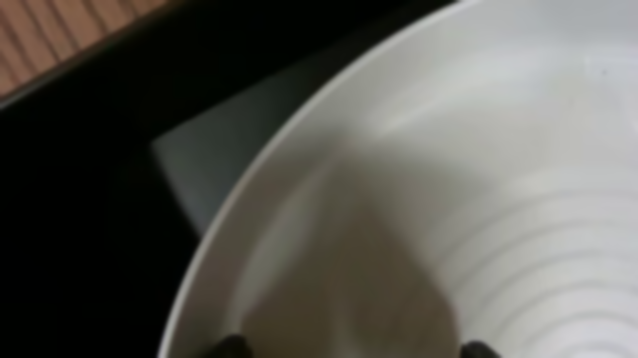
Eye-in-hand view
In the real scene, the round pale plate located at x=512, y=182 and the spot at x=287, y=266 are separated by 0.05 meters, point to point.
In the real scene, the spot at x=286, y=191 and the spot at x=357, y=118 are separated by 0.02 meters, point to point.
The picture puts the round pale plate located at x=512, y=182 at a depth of 0.10 meters.
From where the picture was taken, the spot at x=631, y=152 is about 0.10 meters away.
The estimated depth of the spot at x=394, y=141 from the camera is 0.09 meters.
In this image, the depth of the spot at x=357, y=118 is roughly 0.09 meters.
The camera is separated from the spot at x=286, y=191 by 0.09 meters.
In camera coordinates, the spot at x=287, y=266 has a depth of 0.10 meters.
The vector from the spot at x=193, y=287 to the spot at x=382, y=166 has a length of 0.04 meters.
